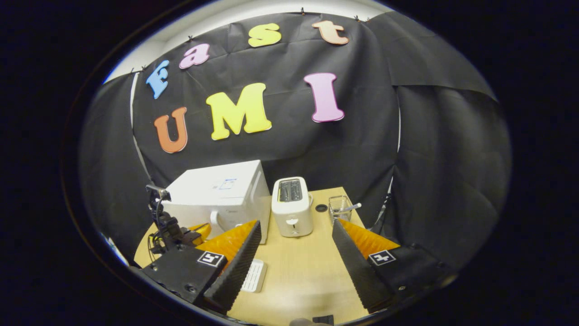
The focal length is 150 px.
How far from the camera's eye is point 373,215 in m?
1.035

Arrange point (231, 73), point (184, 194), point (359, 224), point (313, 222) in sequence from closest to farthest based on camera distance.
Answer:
point (184, 194)
point (359, 224)
point (313, 222)
point (231, 73)

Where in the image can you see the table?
[298,271]

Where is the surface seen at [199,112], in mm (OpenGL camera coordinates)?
(-551, 367, -683)

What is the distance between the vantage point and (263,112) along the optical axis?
71.8 cm

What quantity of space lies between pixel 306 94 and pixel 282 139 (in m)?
0.301

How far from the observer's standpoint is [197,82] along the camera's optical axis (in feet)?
1.964

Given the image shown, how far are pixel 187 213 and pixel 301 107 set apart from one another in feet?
2.424

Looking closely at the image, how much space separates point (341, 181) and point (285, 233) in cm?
54.3

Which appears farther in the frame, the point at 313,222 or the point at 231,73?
the point at 231,73

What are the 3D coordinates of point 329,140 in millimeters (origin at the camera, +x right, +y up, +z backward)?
(208, 161, -762)

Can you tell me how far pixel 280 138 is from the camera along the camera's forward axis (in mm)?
759

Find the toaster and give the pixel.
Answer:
[291,213]

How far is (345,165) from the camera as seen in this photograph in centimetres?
82.4

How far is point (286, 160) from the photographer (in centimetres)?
79.5

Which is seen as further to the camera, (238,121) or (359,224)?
(238,121)

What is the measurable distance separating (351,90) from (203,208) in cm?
90.4

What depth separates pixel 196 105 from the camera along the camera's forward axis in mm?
663

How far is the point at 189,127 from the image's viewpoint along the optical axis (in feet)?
2.299
